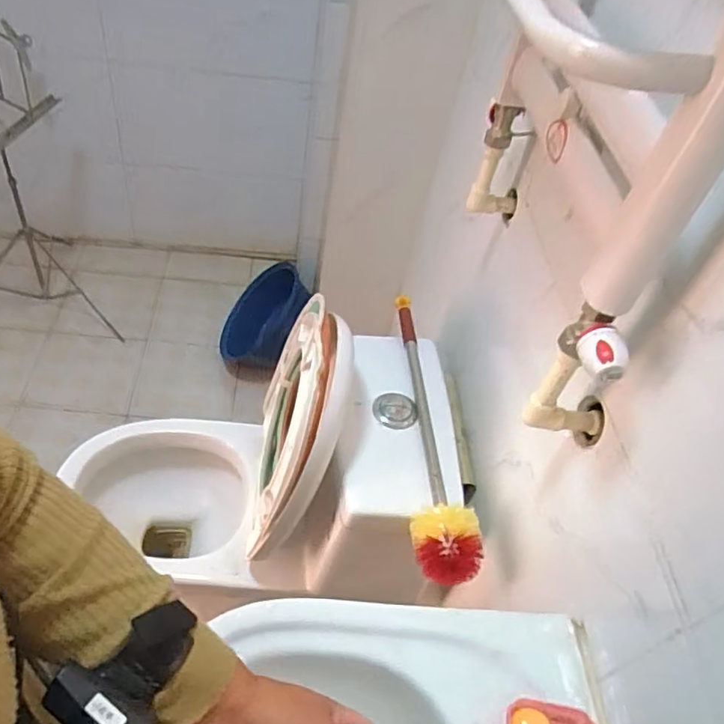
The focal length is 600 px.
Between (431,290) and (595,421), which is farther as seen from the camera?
(431,290)

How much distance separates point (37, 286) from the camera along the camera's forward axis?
194.7 centimetres

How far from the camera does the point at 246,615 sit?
585 millimetres

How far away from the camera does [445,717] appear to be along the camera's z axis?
0.550m

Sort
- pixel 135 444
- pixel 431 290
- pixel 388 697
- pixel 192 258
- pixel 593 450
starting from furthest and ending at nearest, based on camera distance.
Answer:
pixel 192 258 > pixel 431 290 > pixel 135 444 > pixel 593 450 > pixel 388 697

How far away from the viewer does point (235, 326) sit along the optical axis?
1978 millimetres

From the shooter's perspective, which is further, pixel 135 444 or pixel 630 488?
pixel 135 444

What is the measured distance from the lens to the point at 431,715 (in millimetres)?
553

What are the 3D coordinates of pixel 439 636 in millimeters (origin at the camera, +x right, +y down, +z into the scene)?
(77, 279, 598)

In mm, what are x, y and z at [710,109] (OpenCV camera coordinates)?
(222, -161, 434)

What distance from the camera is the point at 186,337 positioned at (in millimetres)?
1981

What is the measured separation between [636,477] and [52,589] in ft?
1.658

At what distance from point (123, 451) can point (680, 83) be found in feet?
3.668

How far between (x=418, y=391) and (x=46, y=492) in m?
0.740

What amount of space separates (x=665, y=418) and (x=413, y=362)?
55.3 cm

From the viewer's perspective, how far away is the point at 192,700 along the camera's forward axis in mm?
365

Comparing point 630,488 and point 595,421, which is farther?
point 595,421

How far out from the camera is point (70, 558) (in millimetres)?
355

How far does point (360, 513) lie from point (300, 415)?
0.164 metres

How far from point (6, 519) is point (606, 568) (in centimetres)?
54.3

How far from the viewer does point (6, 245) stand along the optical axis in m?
1.918

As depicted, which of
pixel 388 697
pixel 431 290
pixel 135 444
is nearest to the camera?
pixel 388 697

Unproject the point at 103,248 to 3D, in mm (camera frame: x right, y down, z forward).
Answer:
(-992, -429, 2251)
